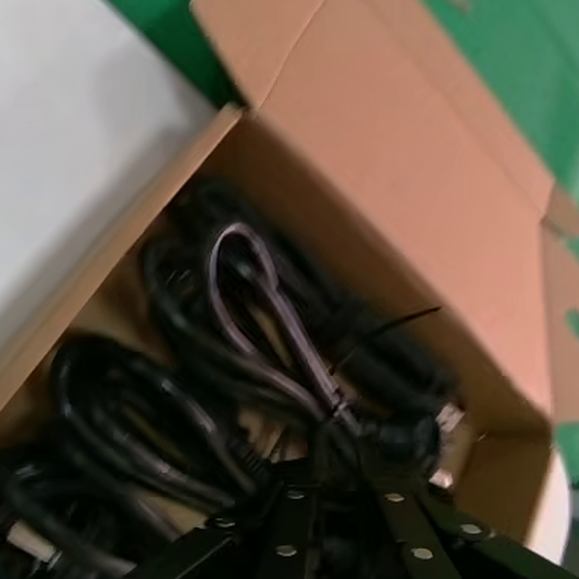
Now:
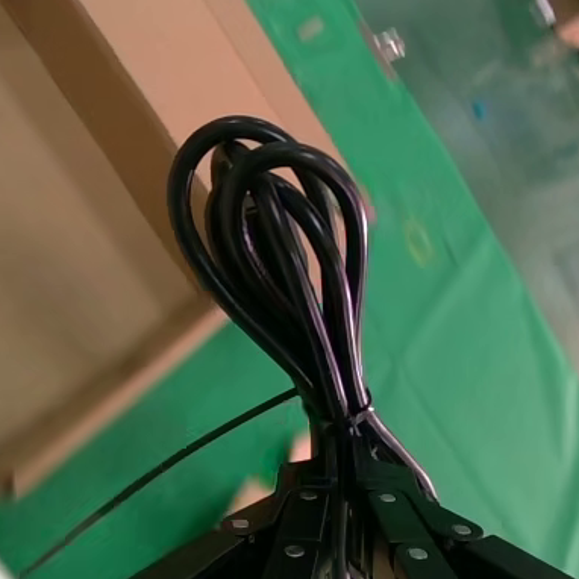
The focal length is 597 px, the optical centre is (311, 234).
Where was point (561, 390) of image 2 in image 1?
out of view
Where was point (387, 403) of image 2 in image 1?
out of view
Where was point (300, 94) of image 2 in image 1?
out of view
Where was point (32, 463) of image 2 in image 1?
out of view
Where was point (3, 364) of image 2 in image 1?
out of view
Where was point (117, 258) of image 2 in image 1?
out of view
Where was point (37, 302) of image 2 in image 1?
out of view
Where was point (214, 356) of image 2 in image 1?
out of view
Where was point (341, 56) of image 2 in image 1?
out of view
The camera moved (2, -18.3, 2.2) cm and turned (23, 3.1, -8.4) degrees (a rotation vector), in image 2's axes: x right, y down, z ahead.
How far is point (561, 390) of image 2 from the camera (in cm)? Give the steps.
Same point in image 1: out of view, so can't triangulate
Depth by eye ≈ 69.4 cm
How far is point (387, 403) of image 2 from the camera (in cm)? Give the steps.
Same point in image 1: out of view, so can't triangulate
Depth by eye ≈ 48.3 cm
